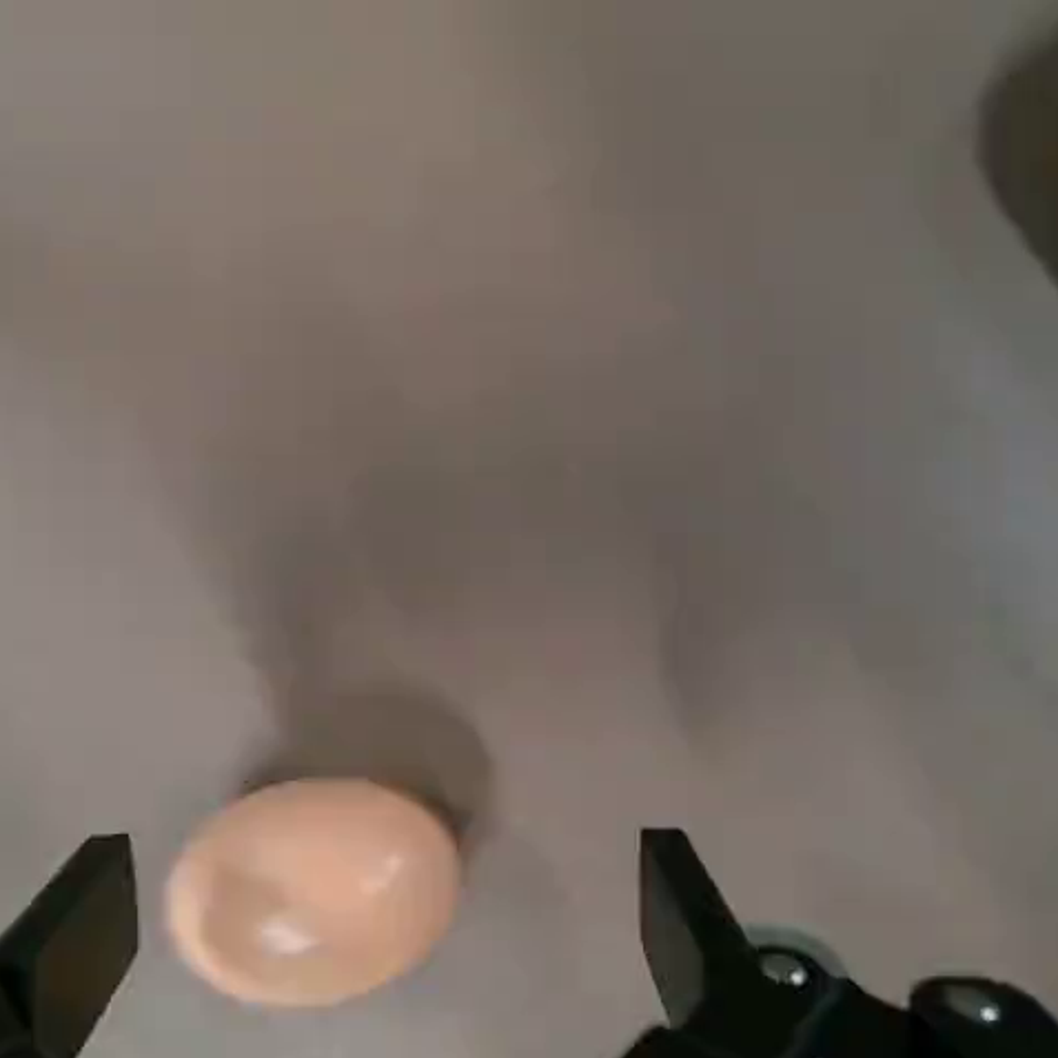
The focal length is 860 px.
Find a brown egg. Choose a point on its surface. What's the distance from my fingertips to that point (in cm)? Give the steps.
Where the fingertips would meet: at (394, 837), depth ≈ 15.6 cm
Brown egg: at (313, 892), depth ≈ 16.5 cm
Ahead = object depth − fingertip depth = 16.5 − 15.6 = 0.9 cm
Right of the fingertips ≈ -1.6 cm
Down from the fingertips ≈ 1.4 cm
Total distance = √(ahead² + right² + down²) = √(0.9² + (-1.6)² + 1.4²) = 2.3 cm
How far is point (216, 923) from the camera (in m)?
0.16
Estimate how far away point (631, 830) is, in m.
0.19
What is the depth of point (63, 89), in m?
0.21
